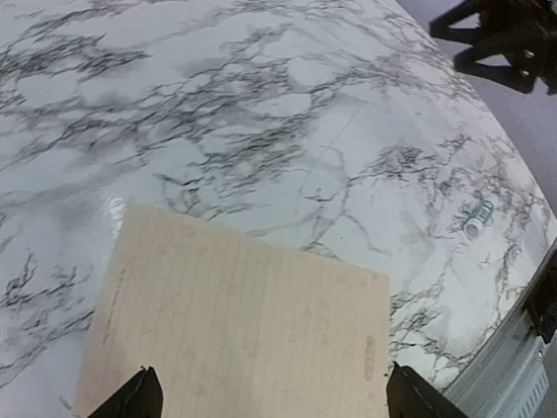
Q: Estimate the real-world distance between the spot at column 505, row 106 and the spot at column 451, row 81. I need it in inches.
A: 5.6
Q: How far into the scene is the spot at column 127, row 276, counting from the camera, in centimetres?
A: 19.4
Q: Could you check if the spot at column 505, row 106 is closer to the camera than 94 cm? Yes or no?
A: Yes.
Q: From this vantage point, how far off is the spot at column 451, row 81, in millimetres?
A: 508
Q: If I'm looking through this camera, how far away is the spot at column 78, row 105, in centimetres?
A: 23.3
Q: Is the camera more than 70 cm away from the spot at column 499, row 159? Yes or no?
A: No.
